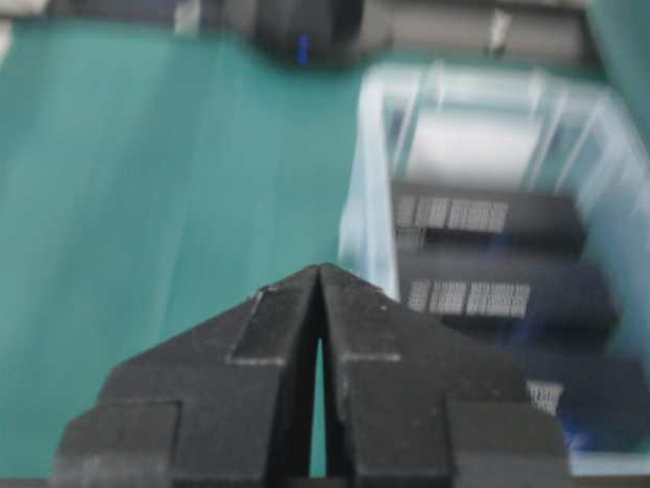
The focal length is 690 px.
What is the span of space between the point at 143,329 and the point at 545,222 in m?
0.30

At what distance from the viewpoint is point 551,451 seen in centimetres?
7.8

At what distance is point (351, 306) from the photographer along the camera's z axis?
0.12 meters

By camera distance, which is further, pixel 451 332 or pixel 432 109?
pixel 432 109

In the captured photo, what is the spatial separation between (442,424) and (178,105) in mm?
667

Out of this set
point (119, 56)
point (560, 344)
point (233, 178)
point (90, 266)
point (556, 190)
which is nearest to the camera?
point (560, 344)

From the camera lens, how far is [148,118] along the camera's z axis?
685 millimetres

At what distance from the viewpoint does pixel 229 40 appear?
2.602 feet

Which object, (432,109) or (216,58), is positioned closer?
(432,109)

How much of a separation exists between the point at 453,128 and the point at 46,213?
348 mm

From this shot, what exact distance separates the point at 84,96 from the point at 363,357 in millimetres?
676

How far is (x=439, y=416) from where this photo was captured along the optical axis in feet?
0.26

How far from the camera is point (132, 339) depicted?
50.9 centimetres

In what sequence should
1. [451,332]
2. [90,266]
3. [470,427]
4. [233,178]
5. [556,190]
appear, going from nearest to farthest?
[470,427], [451,332], [556,190], [90,266], [233,178]

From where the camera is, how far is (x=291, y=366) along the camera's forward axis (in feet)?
0.33

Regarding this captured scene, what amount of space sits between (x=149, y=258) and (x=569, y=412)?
34.9 cm

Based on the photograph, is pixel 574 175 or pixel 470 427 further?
pixel 574 175

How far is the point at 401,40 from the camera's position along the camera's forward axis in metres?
0.83

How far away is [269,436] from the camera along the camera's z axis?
0.08m

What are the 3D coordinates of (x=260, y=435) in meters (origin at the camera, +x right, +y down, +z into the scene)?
(-0.007, 0.022, 0.078)

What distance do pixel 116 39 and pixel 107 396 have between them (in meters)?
0.76

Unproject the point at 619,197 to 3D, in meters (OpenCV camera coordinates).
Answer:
(0.200, -0.031, 0.466)

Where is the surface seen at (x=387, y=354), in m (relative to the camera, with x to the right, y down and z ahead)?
(0.009, 0.015, 0.094)
